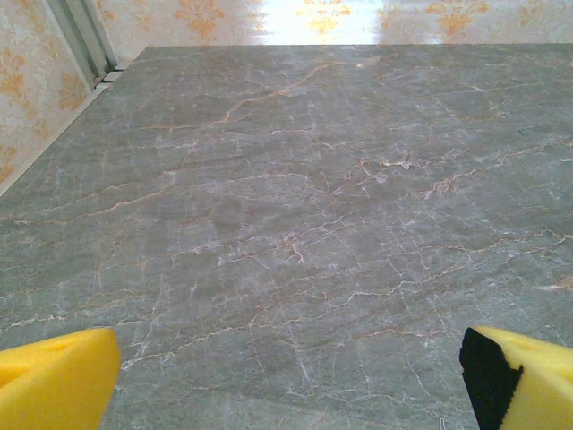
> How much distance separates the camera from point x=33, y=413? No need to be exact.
7 cm
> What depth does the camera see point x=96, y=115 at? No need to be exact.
34 cm
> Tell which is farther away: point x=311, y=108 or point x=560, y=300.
point x=311, y=108
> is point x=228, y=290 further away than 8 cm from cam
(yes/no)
yes
